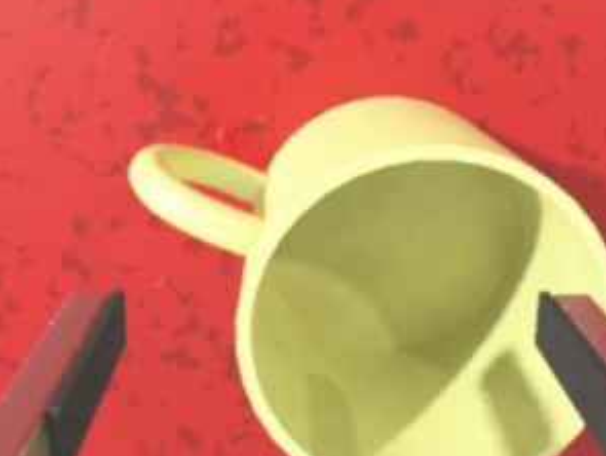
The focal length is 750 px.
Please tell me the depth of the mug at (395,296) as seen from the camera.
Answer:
0.257 m from the camera.
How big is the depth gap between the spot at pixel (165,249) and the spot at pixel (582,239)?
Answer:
My estimate is 0.079 m.
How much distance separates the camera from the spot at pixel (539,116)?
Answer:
0.243 m.
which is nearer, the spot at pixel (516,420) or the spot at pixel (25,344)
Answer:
The spot at pixel (516,420) is closer.
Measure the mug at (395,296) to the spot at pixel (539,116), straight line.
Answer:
About 0.077 m.
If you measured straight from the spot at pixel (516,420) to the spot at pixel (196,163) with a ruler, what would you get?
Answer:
Roughly 0.112 m in a straight line.
